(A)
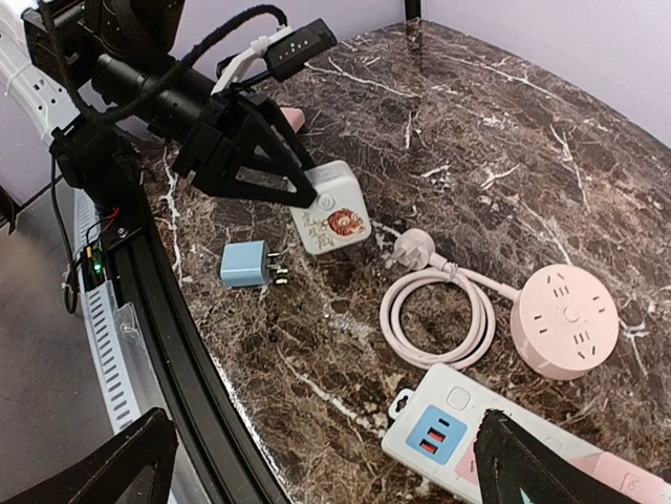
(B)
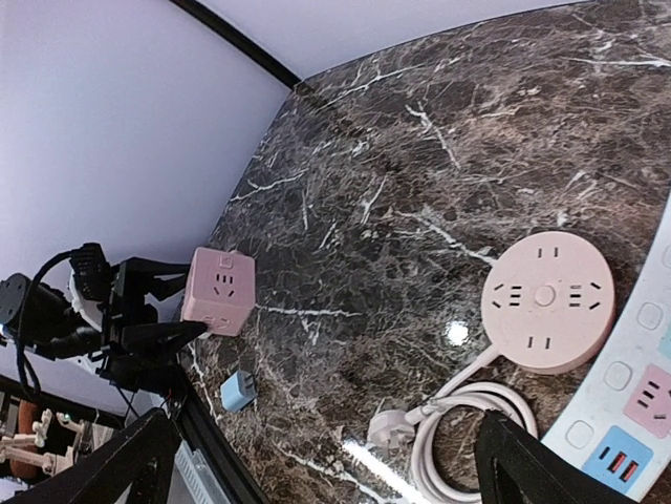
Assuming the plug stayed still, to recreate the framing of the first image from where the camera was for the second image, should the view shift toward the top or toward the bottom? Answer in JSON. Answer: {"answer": "toward the bottom"}
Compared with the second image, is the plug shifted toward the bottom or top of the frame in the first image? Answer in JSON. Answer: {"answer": "top"}
